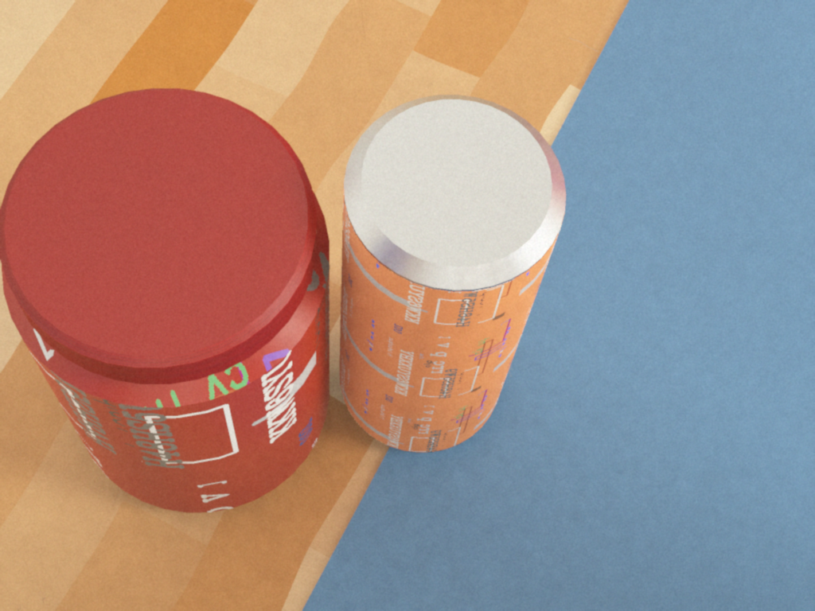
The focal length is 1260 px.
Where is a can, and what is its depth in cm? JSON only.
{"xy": [441, 264], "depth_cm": 28.6}
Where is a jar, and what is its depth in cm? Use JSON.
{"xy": [174, 293], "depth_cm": 29.0}
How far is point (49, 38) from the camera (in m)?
0.465
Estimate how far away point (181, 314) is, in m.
0.288
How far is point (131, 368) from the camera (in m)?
0.286
